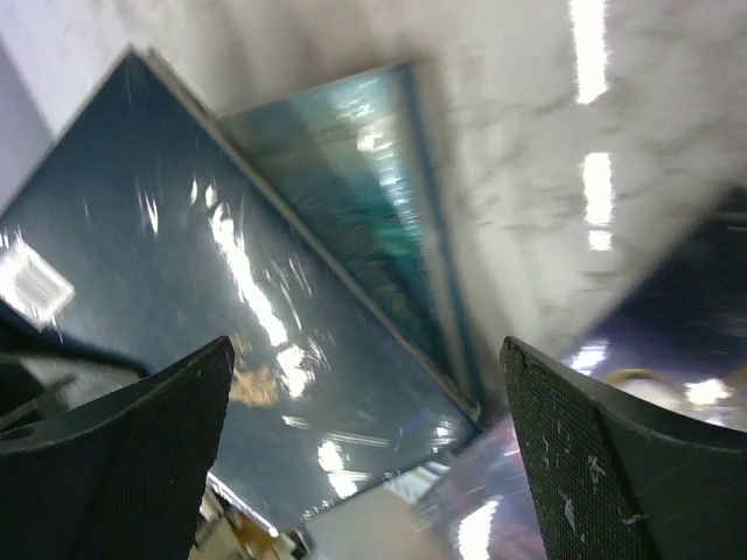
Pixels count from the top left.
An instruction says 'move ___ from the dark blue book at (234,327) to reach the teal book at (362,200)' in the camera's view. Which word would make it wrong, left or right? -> left
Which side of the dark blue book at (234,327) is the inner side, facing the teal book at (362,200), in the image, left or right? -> right
